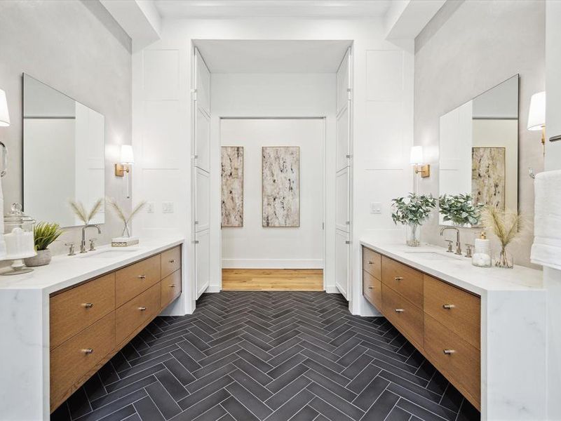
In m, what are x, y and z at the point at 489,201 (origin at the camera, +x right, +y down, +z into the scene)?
(1.46, -0.07, 2.06)

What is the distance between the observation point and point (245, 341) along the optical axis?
2.41 m

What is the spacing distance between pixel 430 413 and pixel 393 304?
824 millimetres

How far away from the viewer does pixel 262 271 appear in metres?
5.12

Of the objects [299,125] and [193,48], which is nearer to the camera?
[193,48]

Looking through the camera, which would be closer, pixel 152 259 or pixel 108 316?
pixel 108 316

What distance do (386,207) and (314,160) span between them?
7.90 ft

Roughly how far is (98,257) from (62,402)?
2.95 feet

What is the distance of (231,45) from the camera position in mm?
3169

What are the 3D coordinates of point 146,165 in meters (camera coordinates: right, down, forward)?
(-1.44, -0.49, 3.01)

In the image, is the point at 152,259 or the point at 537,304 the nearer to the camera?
the point at 537,304

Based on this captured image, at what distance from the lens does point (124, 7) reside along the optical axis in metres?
2.53

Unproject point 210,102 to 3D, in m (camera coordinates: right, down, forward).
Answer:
(-0.95, -1.45, 3.77)

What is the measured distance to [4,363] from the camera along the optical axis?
1.18 metres

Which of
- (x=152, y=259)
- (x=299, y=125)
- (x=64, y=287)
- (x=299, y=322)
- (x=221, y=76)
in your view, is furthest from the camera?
(x=299, y=125)

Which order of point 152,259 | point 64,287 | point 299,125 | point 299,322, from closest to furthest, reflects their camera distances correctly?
point 64,287 < point 152,259 < point 299,322 < point 299,125

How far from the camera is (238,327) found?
2688 mm

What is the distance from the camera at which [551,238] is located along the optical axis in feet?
4.02

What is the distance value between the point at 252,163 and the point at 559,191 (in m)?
4.49

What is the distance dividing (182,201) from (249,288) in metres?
1.66

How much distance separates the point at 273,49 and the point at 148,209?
228cm

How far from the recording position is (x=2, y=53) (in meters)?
1.59

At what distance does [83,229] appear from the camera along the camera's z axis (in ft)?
6.98
